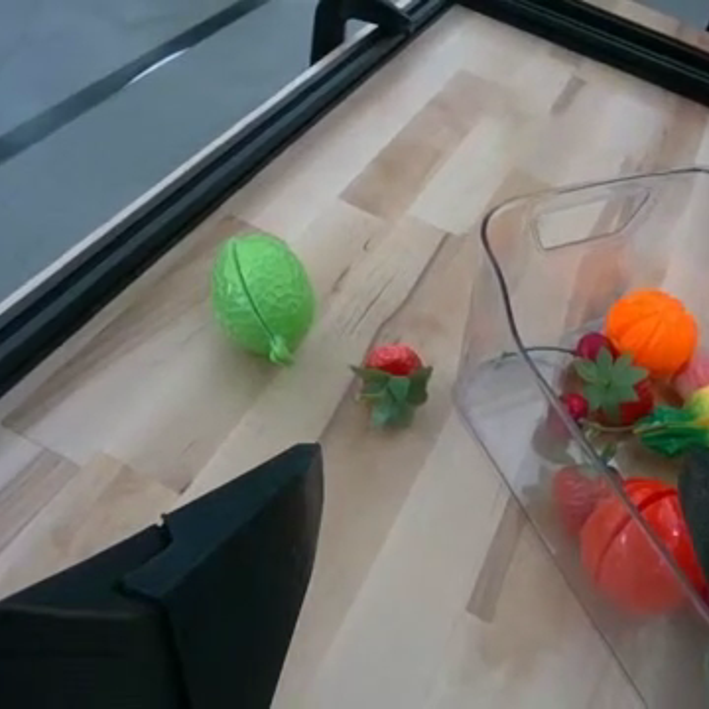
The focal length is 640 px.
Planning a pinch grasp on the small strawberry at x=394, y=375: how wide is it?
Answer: 34 mm
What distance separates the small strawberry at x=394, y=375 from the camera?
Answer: 306 mm
